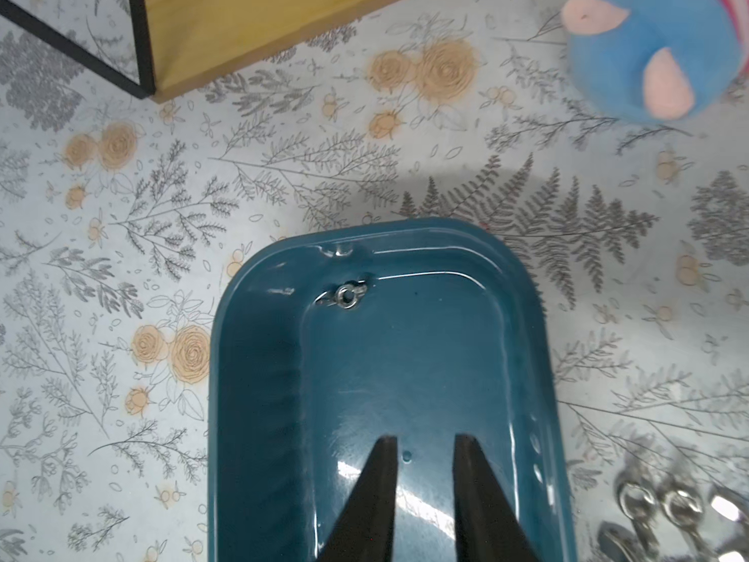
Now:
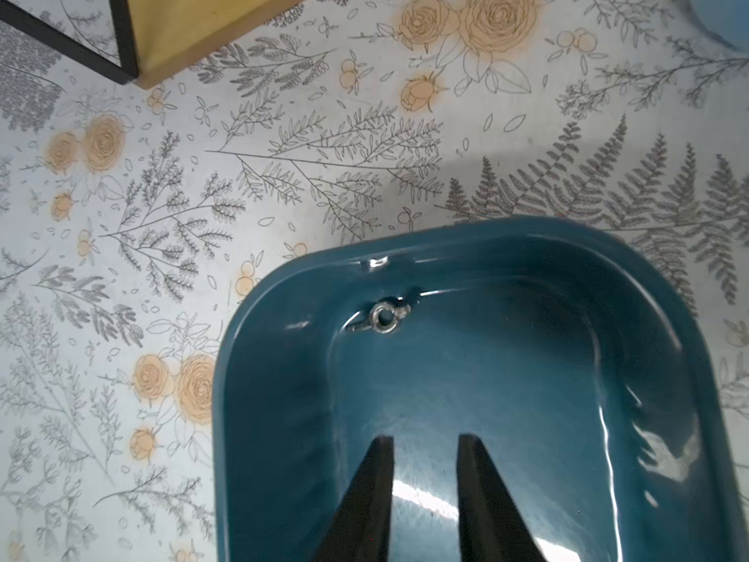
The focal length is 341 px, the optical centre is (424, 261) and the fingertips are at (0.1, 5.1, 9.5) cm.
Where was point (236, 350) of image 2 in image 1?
[228, 315]
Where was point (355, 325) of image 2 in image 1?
[323, 300]
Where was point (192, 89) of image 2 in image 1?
[199, 106]
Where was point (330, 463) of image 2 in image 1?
[297, 411]
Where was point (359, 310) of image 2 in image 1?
[328, 290]
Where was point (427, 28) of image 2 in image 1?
[392, 75]
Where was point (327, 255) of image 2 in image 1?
[304, 239]
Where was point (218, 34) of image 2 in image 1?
[226, 64]
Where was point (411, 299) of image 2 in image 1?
[369, 282]
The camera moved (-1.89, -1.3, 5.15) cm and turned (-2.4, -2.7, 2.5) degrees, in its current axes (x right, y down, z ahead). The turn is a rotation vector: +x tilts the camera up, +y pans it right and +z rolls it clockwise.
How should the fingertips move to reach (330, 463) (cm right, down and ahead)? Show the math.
Match in image 1: (297, 411)
Lens distortion: small
With the camera's turn undone = (297, 411) rotated by (2.4, 2.7, -2.5) degrees = (323, 397)
Shift in y = 397 - 463 = -66 px
Pixels from centre = 397 - 261 = 136 px
Depth = (focal length * move down - pixels from centre * move ahead) / shift = (341 * (-1.3) - 136 * 5.15) / (-66) = (-443.3 - 700.4) / (-66) = -1143.7 / (-66) = 17.3 cm
Right of the camera: about -4.8 cm
Down from the camera: about 9.6 cm
From the fingertips = (right, down, depth) - fingertips = (-4.8, 9.6, 17.3) - (0.1, 5.1, 9.5) = (-4.9, 4.5, 7.8) cm
Between the fingers? no
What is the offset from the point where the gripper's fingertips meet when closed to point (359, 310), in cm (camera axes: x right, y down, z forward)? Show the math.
Match in image 1: (328, 290)
Lens distortion: small
With the camera's turn undone = (328, 290) rotated by (2.4, 2.7, -2.5) degrees = (346, 279)
Shift in y = 279 - 310 = -31 px
Pixels from centre = 279 - 261 = 18 px
Depth = (focal length * move down - pixels from centre * move ahead) / shift = (341 * (-1.3) - 18 * 5.15) / (-31) = (-443.3 - 92.7) / (-31) = -536 / (-31) = 17.3 cm
Right of the camera: about -3.3 cm
Down from the camera: about 2.3 cm
From the fingertips = (right, down, depth) - fingertips = (-3.3, 2.3, 17.3) - (0.1, 5.1, 9.5) = (-3.4, -2.8, 7.8) cm
Between the fingers? no
